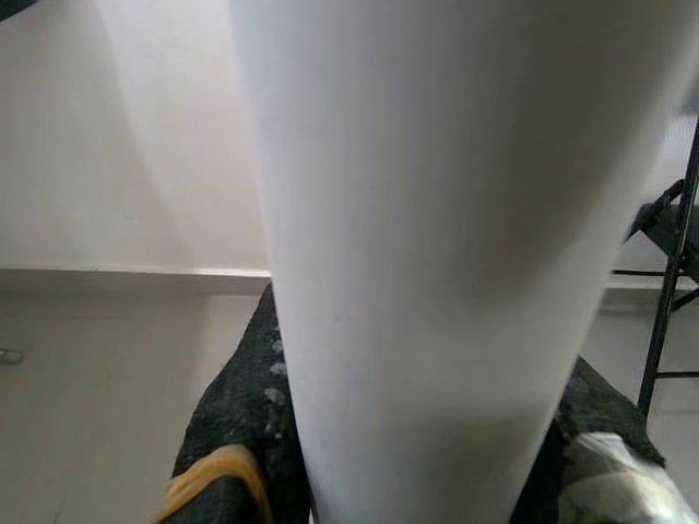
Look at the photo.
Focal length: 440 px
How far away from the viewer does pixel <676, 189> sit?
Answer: Roughly 86.9 cm
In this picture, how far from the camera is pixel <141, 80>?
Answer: Roughly 81.5 cm
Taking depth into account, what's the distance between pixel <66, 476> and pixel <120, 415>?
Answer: Roughly 12.9 cm
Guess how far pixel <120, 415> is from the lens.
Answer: Roughly 88.5 cm
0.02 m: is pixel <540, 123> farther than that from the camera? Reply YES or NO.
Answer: YES
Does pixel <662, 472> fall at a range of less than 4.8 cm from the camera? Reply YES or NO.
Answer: NO
